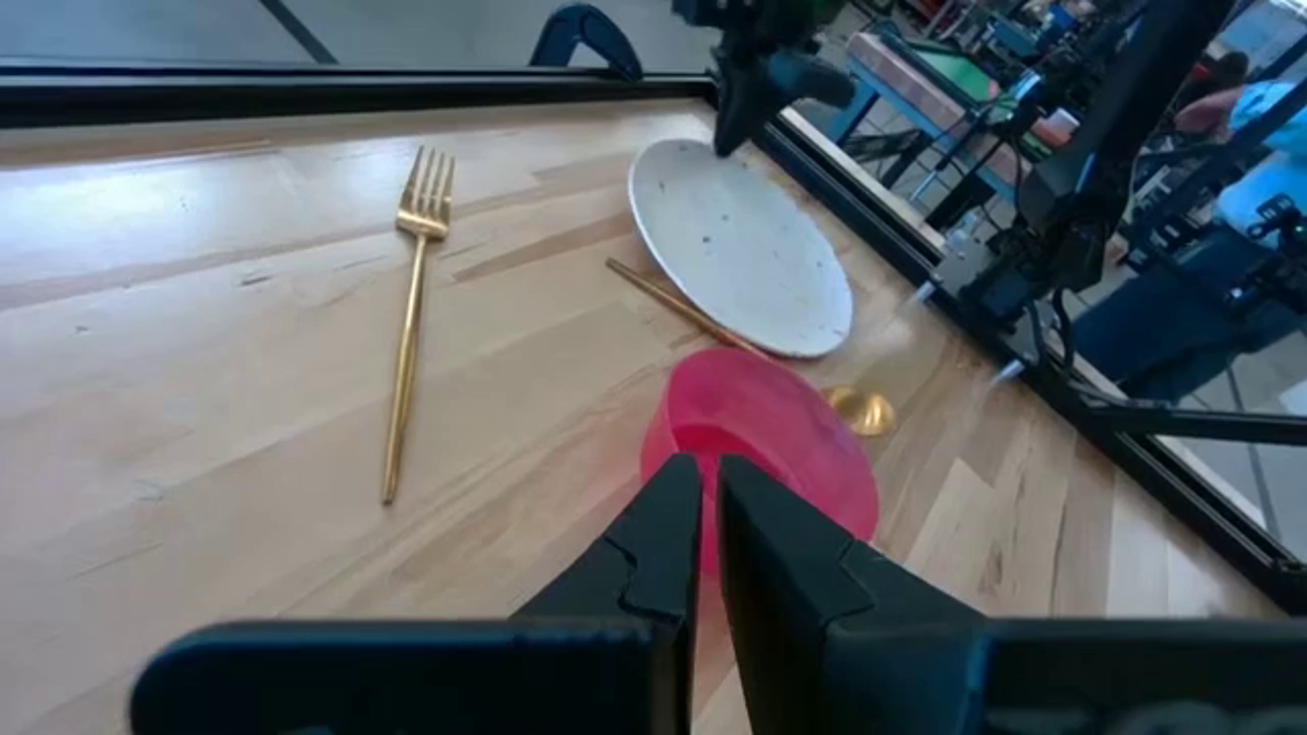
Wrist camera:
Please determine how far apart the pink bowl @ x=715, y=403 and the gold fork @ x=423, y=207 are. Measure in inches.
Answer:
About 7.8 inches apart.
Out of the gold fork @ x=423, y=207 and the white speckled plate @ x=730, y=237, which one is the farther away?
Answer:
The more distant is the white speckled plate.
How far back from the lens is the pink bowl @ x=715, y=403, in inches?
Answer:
14.3 inches.
